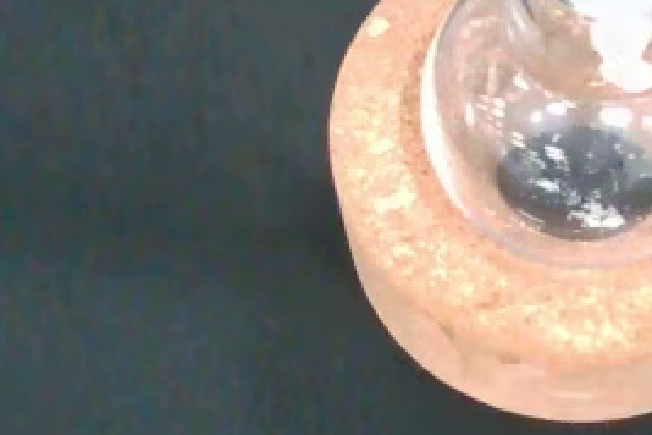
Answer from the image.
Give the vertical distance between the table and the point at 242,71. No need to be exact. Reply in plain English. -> Its height is 0.00 m.
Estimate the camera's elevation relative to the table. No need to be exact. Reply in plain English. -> The camera is at 0.23 m.
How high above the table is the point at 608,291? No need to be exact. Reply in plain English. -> Its height is 0.03 m.
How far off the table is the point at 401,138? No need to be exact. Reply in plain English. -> It's 0.03 m up.
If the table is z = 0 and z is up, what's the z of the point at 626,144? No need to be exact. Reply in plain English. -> It's 0.04 m up.
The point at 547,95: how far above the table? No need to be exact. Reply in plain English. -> Its height is 0.04 m.
